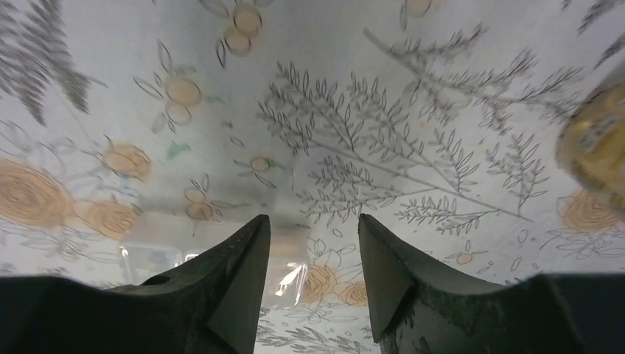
The lateral move that lines the hand up with the colourless jar at x=291, y=274 is 13mm to the left.
Aligning the TCP with the amber-tan jar at x=598, y=144 requires a shift to the right.
To be level with the amber-tan jar at x=598, y=144, the gripper must still advance 7mm.
